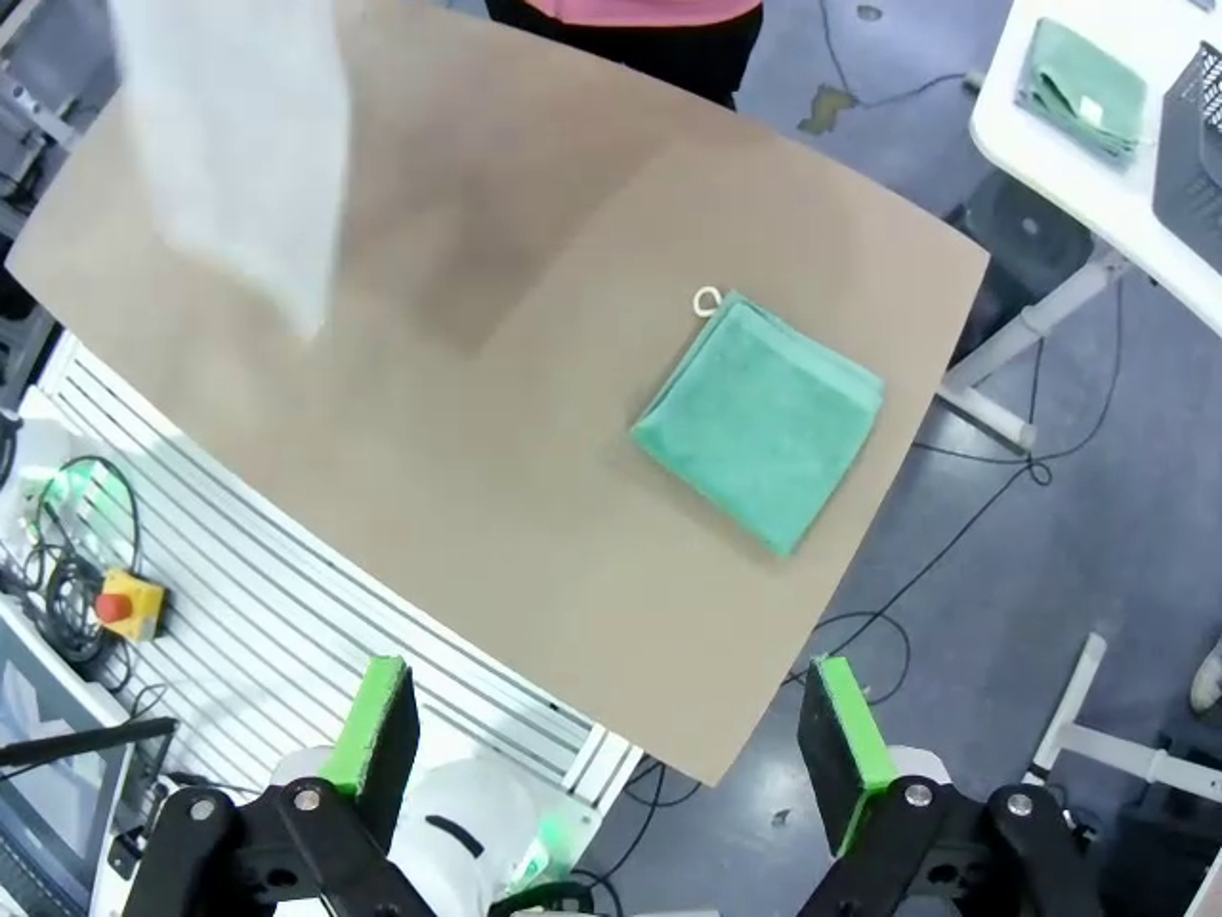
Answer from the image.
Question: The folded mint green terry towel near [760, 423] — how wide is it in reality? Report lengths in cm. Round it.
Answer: About 17 cm.

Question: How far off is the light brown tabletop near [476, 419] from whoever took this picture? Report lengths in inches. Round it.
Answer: About 25 in.

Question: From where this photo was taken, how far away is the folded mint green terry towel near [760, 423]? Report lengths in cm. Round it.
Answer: About 59 cm.

